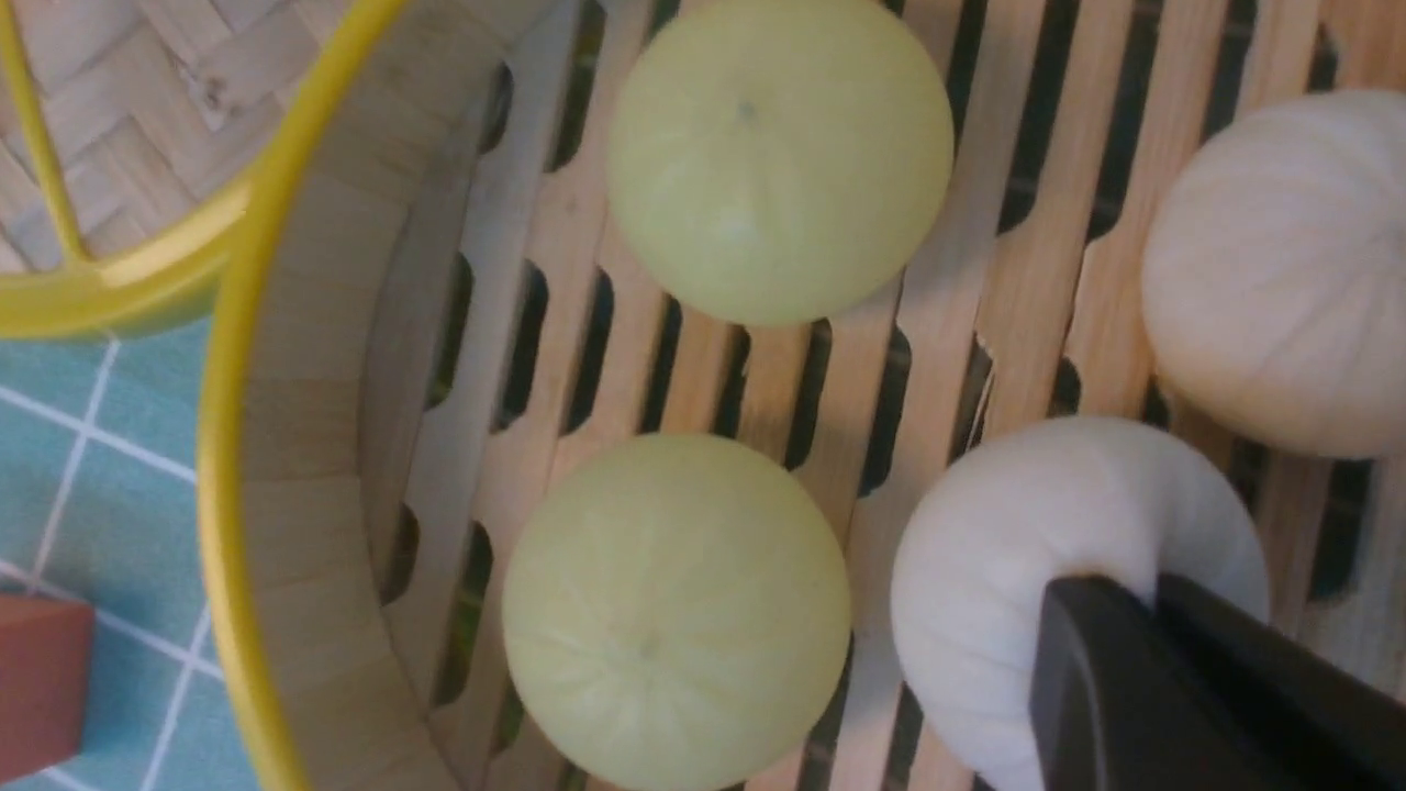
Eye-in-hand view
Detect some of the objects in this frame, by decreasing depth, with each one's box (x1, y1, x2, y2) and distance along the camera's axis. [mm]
1. red block: [0, 597, 94, 786]; 227 mm
2. bamboo steamer basket: [0, 0, 349, 338]; 216 mm
3. woven bamboo lid: [0, 0, 350, 274]; 214 mm
4. bamboo steamer basket: [200, 0, 1406, 791]; 191 mm

